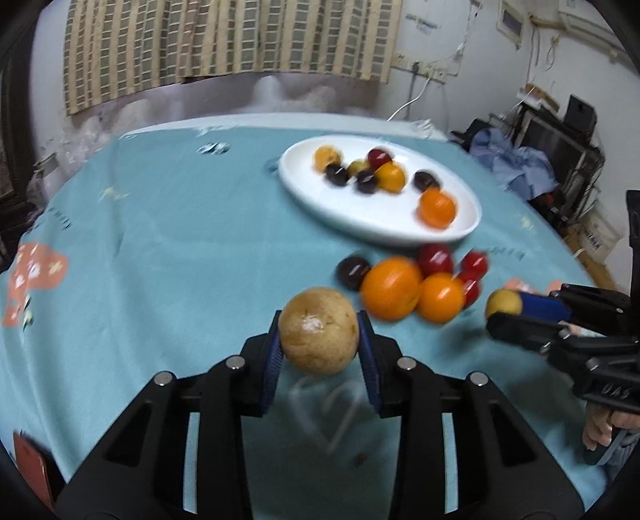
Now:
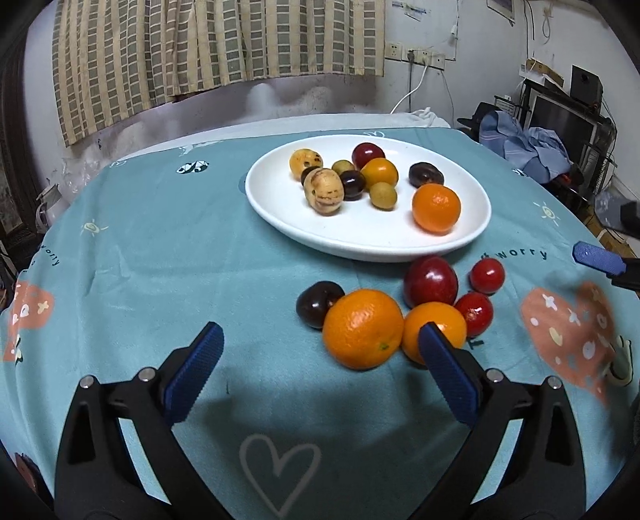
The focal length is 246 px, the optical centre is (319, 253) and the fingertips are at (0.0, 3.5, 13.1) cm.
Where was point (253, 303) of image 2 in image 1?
[295, 269]
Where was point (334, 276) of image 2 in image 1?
[360, 253]
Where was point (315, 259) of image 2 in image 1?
[341, 239]
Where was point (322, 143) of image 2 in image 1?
[339, 142]
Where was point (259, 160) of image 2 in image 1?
[288, 150]
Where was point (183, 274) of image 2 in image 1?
[221, 243]
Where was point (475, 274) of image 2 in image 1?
[466, 262]
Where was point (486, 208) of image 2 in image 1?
[477, 213]
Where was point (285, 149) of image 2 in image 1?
[309, 143]
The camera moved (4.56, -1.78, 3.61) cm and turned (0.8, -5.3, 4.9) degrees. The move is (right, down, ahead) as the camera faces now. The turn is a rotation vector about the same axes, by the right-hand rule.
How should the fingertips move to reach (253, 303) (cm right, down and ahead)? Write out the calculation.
In image 1: (295, 269)
Lens distortion: small
With the camera's turn undone = (295, 269) rotated by (-0.8, 5.3, -4.9) degrees = (319, 273)
Shift in x = 319 - 253 = 66 px
Pixels from centre = 319 - 319 = 0 px
Depth = (focal length * move right - pixels from centre * move ahead) / shift = (246 * 4.56 - 0 * 3.61) / 66 = (1121.76 - 0) / 66 = 1121.76 / 66 = 17.0 cm
Right of the camera ≈ -4.7 cm
Down from the camera ≈ 3.6 cm
From the fingertips = (right, down, depth) - fingertips = (-4.7, 3.6, 17.0) - (0.0, 3.5, 13.1) = (-4.7, 0.1, 3.9) cm
Between the fingers? no
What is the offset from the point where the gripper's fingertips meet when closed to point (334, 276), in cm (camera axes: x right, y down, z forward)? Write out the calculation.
In image 1: (360, 253)
Lens distortion: small
With the camera's turn undone = (360, 253) rotated by (-0.8, 5.3, -4.9) degrees = (384, 252)
Shift in x = 384 - 334 = 50 px
Pixels from centre = 384 - 319 = 65 px
Depth = (focal length * move right - pixels from centre * move ahead) / shift = (246 * 4.56 - 65 * 3.61) / 50 = (1121.76 - 234.65) / 50 = 887.11 / 50 = 17.7 cm
Right of the camera = (x - centre x) * depth / focal length = (334 - 319) * 17.7 / 246 = 1.1 cm
Down from the camera = (y - centre y) * depth / focal length = (276 - 253) * 17.7 / 246 = 1.7 cm
From the fingertips = (right, down, depth) - fingertips = (1.1, 1.7, 17.7) - (0.0, 3.5, 13.1) = (1.1, -1.8, 4.6) cm
Between the fingers? no
